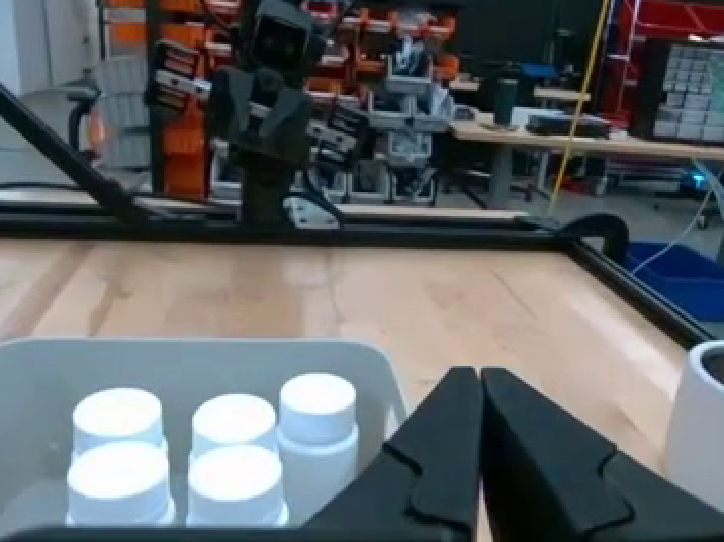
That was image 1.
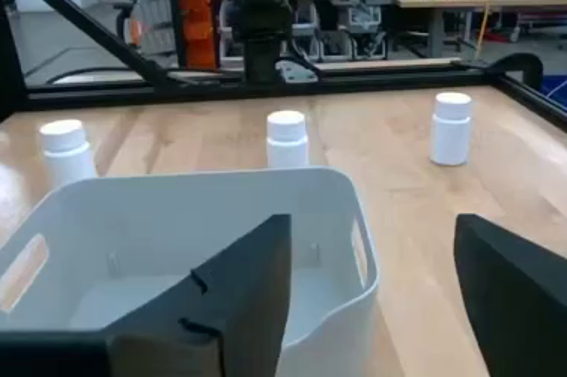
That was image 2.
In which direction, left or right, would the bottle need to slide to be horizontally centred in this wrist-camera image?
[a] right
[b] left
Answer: b
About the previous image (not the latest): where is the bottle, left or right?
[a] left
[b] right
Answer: a
